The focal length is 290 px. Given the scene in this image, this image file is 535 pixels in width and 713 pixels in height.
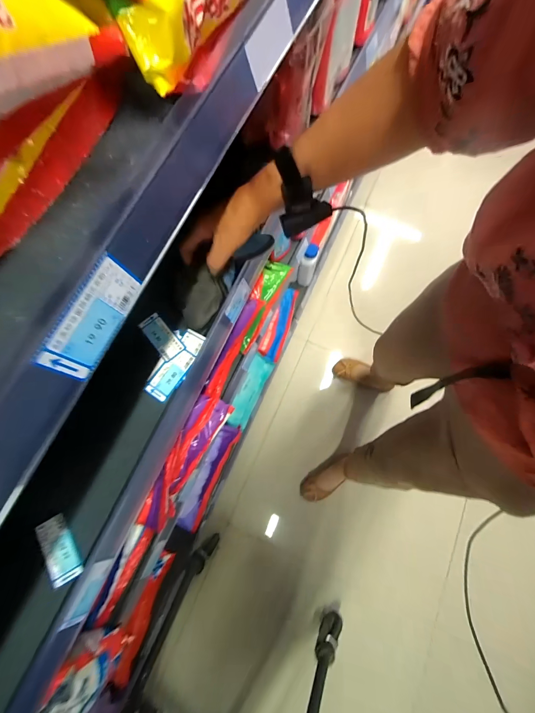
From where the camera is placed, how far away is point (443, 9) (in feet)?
0.783

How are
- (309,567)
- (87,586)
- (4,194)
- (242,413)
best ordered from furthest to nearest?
1. (309,567)
2. (242,413)
3. (87,586)
4. (4,194)

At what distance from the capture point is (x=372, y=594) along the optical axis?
1121mm

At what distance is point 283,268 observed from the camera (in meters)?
0.851

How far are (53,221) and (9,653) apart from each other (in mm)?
515

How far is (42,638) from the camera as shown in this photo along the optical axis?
36.9cm

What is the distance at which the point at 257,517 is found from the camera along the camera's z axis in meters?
1.256

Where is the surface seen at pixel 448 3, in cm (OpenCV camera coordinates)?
(14.1, -27.5, 22.9)

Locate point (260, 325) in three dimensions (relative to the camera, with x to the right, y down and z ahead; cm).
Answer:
(-2.0, -8.5, 80.7)

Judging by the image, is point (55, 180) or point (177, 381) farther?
point (177, 381)

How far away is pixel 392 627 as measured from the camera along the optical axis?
3.476 ft

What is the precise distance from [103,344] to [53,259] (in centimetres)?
6.2

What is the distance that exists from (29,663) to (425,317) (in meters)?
0.802

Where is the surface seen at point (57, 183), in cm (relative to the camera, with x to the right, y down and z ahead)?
(-14.6, -12.0, 20.3)

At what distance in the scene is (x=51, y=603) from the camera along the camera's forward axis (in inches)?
14.89

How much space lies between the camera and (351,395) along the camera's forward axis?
1.240m

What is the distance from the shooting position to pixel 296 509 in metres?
1.266

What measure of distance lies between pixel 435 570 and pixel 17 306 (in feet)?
5.084

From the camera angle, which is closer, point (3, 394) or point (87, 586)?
point (3, 394)

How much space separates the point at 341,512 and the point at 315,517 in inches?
4.64

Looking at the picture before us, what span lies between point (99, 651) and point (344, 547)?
3.027ft

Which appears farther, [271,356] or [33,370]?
[271,356]

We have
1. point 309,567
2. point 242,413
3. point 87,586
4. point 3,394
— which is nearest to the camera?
point 3,394
